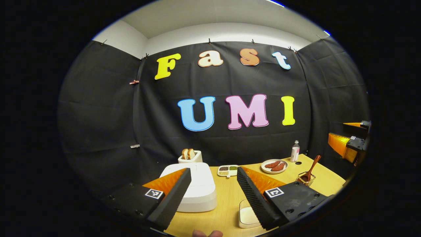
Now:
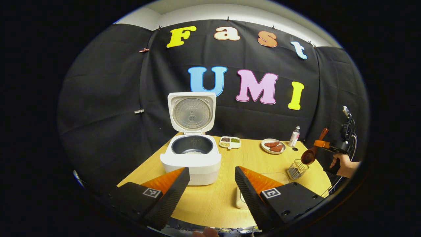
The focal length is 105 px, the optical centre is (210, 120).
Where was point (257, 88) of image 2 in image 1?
[247, 113]
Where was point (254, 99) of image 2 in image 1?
[247, 124]
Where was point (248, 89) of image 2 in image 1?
[238, 115]
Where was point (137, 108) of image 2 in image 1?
[133, 143]
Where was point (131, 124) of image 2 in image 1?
[128, 158]
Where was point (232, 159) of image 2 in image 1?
[231, 186]
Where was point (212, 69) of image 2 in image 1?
[201, 100]
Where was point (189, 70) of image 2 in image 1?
[179, 104]
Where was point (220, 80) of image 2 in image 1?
[209, 111]
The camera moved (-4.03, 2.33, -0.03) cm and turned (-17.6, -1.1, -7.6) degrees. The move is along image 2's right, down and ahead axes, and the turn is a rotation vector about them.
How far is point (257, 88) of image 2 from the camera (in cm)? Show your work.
In image 1: (247, 113)
Lens distortion: too large to triangulate
Estimated depth ≈ 77.0 cm
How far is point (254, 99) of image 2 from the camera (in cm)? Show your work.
In image 1: (247, 124)
Lens distortion: too large to triangulate
Estimated depth ≈ 80.6 cm
